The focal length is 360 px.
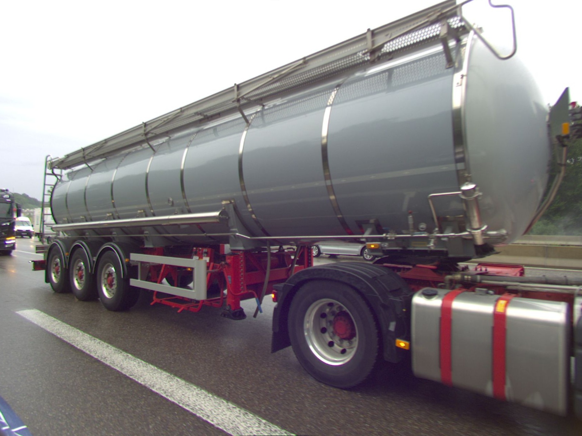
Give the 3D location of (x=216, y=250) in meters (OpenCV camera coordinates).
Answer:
(-1.54, 0.64, 7.44)

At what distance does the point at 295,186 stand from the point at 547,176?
7.55 feet

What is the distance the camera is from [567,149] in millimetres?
3139

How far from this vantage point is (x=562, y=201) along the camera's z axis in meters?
3.13

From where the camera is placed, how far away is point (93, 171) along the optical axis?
300 inches

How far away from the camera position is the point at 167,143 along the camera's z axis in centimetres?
583

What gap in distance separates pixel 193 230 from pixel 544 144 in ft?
14.4

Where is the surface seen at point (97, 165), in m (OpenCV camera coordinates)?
(-4.34, -1.15, 7.97)

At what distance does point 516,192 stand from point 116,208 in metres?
6.19

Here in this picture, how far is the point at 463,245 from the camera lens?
300cm

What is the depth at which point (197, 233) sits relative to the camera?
5.51 meters

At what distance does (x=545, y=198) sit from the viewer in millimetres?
3216

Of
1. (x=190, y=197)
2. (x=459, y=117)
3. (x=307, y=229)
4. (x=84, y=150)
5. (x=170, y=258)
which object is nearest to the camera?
(x=459, y=117)

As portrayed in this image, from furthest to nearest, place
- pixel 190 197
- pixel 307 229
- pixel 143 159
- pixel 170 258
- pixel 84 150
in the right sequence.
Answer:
1. pixel 84 150
2. pixel 170 258
3. pixel 143 159
4. pixel 190 197
5. pixel 307 229

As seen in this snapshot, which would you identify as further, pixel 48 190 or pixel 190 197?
pixel 48 190

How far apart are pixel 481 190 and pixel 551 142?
0.91m

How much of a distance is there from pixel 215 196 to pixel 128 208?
2424mm

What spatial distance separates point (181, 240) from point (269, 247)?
66.0 inches

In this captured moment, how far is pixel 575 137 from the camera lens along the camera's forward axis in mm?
3165

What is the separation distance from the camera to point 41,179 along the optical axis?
29.8 ft

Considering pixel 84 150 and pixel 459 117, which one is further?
pixel 84 150

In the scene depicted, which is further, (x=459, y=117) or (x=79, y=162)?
(x=79, y=162)

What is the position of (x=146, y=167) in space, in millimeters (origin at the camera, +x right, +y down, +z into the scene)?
(-2402, -819, 5936)
